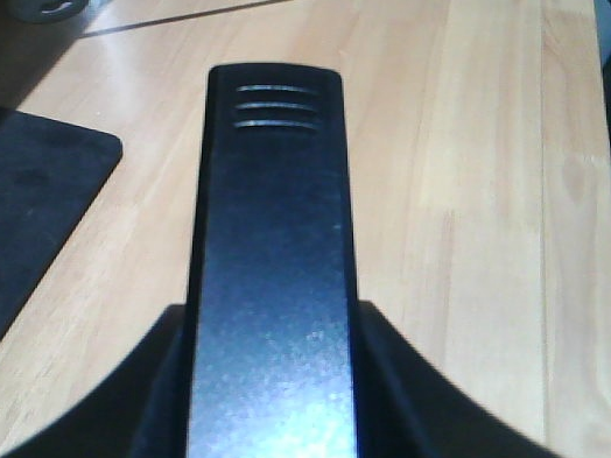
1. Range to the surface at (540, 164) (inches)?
around 15in
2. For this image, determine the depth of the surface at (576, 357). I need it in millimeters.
around 291mm
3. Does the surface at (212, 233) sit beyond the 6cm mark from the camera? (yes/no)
yes
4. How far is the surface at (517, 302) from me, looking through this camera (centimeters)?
around 31cm
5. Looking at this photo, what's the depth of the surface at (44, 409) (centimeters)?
around 27cm
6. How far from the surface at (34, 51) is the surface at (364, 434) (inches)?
around 18in
